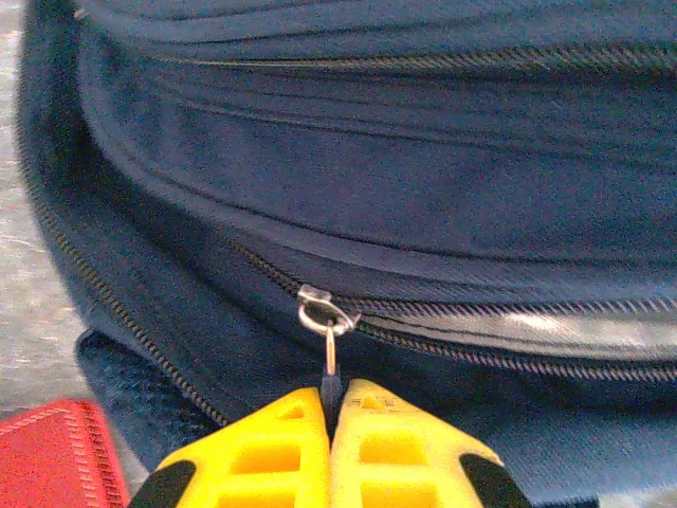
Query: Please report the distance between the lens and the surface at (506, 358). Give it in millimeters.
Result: Roughly 95mm.
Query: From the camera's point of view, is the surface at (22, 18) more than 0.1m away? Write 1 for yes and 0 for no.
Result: 1
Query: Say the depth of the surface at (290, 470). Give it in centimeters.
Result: It's about 6.9cm away.
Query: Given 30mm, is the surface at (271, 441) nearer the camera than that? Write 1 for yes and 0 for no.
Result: 0
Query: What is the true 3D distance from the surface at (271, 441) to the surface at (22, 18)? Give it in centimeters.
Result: Close to 23.1cm.
